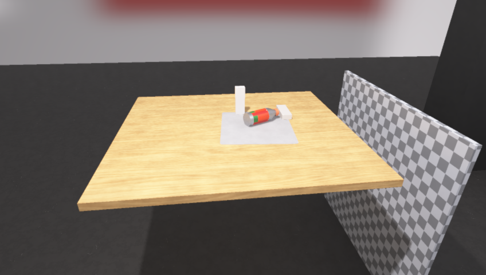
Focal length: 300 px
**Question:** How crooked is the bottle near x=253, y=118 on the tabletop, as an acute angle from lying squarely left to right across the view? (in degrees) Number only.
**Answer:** 33

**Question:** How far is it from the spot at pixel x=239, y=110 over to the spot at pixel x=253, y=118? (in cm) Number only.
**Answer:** 14.4

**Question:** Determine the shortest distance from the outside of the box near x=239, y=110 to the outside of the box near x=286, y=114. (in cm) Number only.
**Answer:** 14.6

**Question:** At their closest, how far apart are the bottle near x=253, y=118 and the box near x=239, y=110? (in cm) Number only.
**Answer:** 7.8

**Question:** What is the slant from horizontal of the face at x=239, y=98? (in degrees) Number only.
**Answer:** 90

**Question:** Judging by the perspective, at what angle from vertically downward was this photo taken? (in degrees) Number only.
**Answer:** 63

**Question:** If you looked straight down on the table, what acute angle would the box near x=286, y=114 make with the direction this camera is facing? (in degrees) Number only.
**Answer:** 7

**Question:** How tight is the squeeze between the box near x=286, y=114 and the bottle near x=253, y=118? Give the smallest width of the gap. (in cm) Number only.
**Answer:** 1.2

